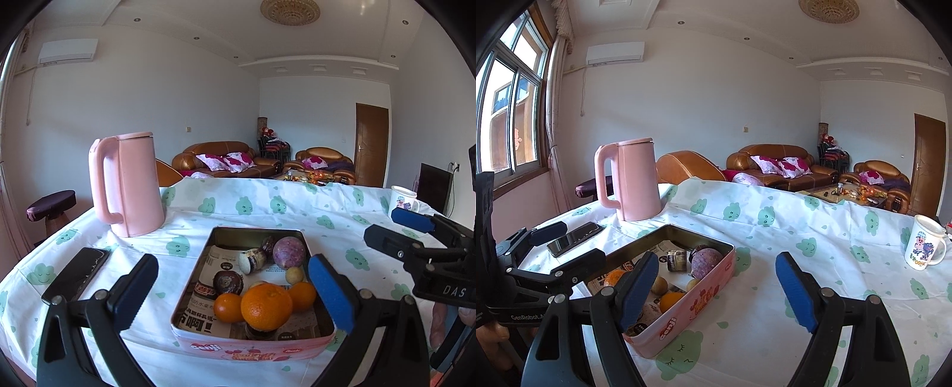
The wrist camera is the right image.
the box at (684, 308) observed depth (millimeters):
174
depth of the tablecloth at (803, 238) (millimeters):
360
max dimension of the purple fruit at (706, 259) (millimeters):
48
